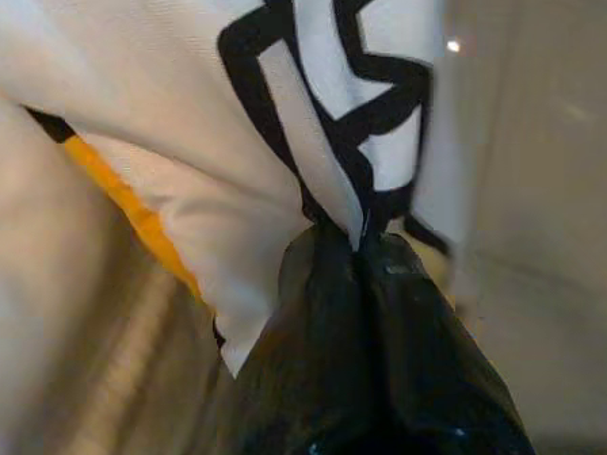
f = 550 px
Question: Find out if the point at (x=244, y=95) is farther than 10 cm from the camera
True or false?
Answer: False

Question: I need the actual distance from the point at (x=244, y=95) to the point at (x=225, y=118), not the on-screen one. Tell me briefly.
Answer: I'd say 0.6 cm.

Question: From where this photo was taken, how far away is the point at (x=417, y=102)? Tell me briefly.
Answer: The camera is 9.4 cm from the point at (x=417, y=102).

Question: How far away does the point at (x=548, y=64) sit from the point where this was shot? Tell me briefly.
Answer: The camera is 87.0 cm from the point at (x=548, y=64).

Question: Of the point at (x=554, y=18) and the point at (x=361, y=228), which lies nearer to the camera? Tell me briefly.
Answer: The point at (x=361, y=228).

